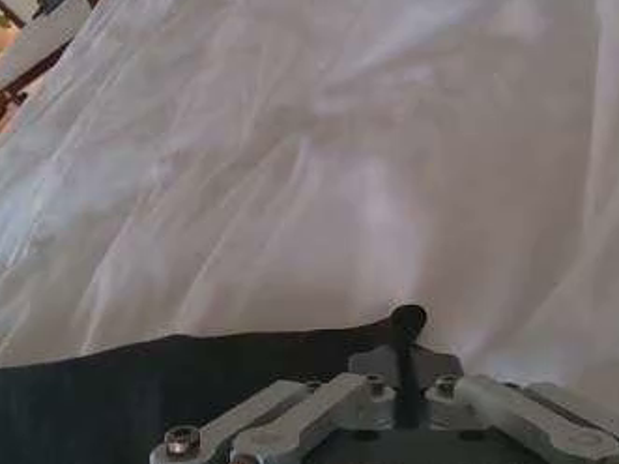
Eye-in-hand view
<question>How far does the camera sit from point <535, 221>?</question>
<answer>About 22.2 cm</answer>
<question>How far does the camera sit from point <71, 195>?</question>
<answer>About 52.1 cm</answer>
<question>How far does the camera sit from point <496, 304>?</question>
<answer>About 21.3 cm</answer>
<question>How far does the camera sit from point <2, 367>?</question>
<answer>About 37.1 cm</answer>
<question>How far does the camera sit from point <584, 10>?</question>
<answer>About 27.8 cm</answer>
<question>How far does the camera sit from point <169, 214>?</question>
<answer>About 41.3 cm</answer>
